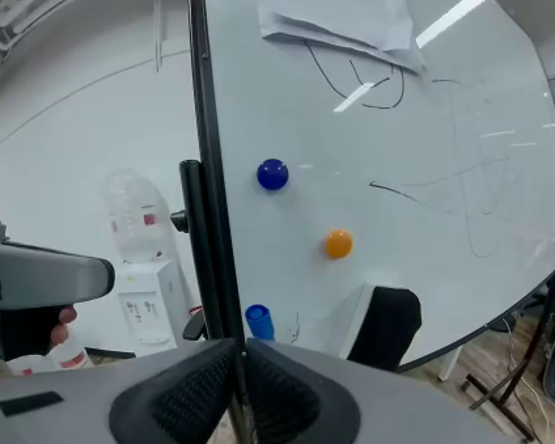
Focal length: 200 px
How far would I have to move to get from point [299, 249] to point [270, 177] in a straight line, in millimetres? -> Around 78 millimetres
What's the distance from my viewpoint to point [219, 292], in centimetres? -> Around 19.1 centimetres
